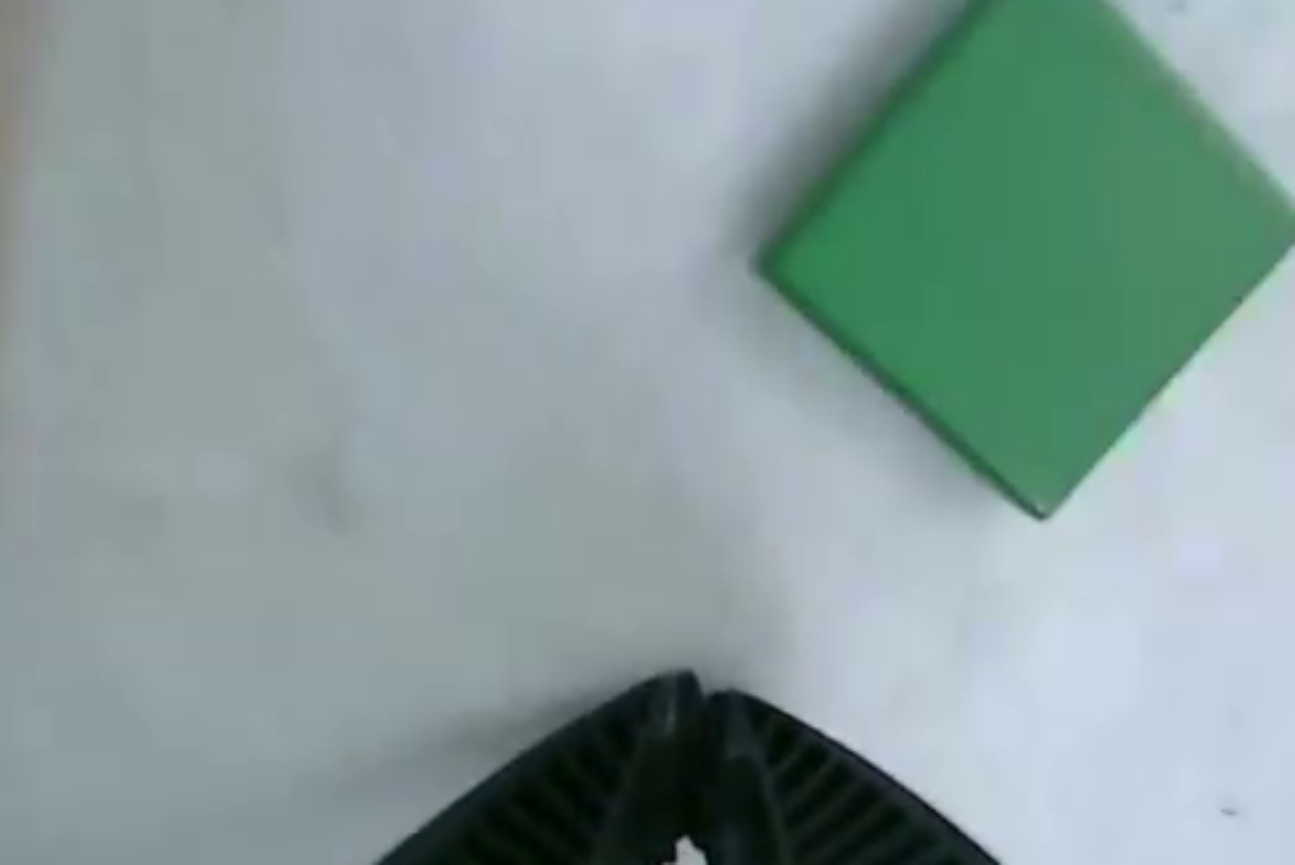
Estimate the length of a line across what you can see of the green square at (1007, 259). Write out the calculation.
Real span ≈ 3.9 cm
Edge pixels: (892, 388), (1173, 75)
Apparent span = sqrt((1173 - 892)^2 + (388 - 75)^2) = 421 px
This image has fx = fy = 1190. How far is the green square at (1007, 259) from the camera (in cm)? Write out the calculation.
Depth = focal length * real span / apparent span = 1190 * 3.9 / 421 = 11.0 cm
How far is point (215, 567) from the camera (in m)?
0.12
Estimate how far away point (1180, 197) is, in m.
0.11
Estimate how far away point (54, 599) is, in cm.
11.5
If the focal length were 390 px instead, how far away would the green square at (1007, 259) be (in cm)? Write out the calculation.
Depth = focal length * real span / apparent span = 390 * 3.9 / 421 = 3.6 cm
